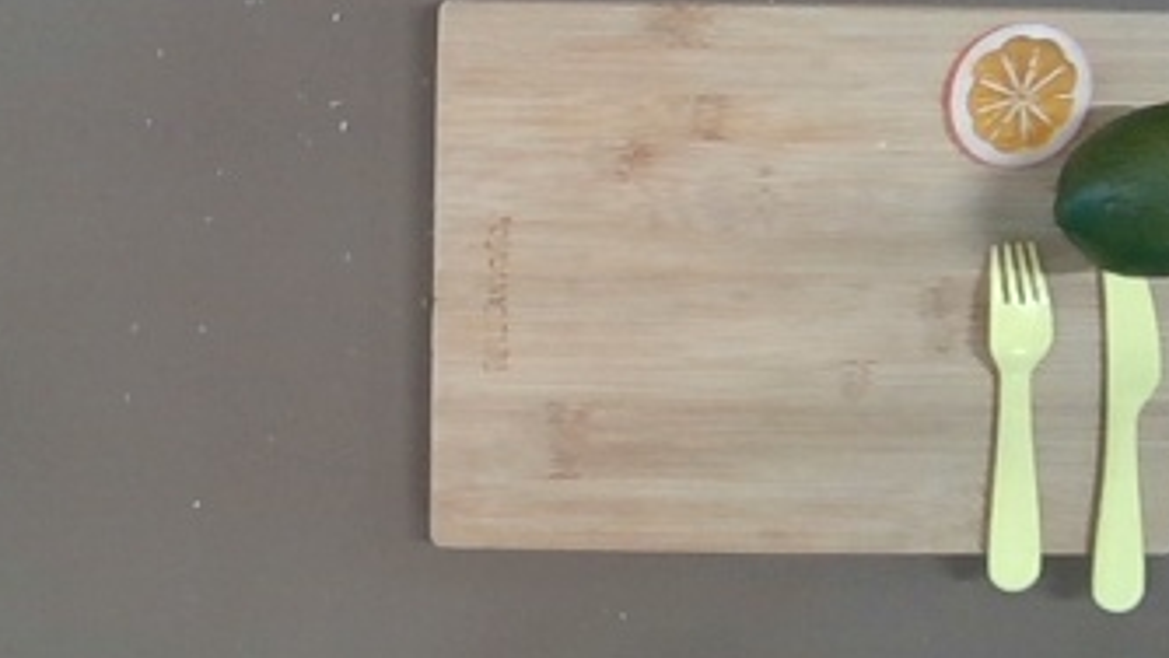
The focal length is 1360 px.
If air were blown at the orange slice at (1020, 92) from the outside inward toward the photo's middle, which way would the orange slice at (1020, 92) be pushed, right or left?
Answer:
left
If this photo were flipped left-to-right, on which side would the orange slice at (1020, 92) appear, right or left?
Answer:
left
